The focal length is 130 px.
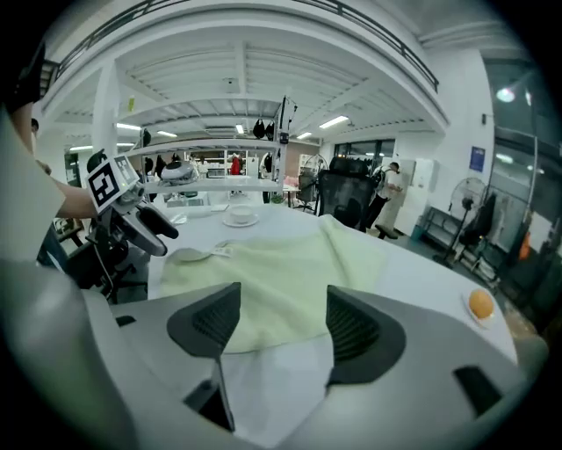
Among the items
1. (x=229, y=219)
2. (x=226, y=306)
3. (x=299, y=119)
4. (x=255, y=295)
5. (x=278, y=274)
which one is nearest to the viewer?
(x=226, y=306)

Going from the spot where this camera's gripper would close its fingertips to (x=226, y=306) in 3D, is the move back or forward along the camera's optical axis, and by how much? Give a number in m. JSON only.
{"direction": "back", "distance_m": 0.033}

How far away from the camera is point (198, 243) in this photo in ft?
1.192

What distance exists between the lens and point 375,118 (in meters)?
2.502

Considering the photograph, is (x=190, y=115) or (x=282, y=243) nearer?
(x=282, y=243)

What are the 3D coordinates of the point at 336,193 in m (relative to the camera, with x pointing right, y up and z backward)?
(0.489, 0.255, -1.127)

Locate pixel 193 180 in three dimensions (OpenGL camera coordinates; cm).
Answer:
(-102.9, 48.3, -133.7)

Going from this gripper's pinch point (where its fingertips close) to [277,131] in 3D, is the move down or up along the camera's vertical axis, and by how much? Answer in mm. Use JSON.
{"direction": "up", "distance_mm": 1226}

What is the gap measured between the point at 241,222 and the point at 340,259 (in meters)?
0.367

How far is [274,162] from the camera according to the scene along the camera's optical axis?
1.666 meters

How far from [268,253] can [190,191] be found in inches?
48.05

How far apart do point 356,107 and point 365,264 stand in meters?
3.702

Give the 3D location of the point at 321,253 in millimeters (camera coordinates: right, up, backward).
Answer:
(115, -92, -372)

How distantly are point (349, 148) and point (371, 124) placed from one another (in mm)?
1689

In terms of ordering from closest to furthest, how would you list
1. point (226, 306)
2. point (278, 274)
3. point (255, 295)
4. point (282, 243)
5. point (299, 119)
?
1. point (226, 306)
2. point (255, 295)
3. point (278, 274)
4. point (282, 243)
5. point (299, 119)

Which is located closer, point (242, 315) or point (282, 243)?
point (242, 315)

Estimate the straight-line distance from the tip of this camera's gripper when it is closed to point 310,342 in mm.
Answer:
146

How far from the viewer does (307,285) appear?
264 mm

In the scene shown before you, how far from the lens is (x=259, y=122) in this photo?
4.798ft

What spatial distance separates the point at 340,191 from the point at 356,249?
853mm

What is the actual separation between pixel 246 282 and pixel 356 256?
31.7 cm

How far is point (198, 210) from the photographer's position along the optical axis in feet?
5.220

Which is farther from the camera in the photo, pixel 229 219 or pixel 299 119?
pixel 299 119

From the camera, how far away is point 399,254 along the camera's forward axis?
0.370m

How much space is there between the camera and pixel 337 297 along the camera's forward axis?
0.235ft

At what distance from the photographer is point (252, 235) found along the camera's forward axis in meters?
0.441

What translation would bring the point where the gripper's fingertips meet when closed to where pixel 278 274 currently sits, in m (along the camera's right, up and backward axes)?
(-0.001, -0.066, -0.182)
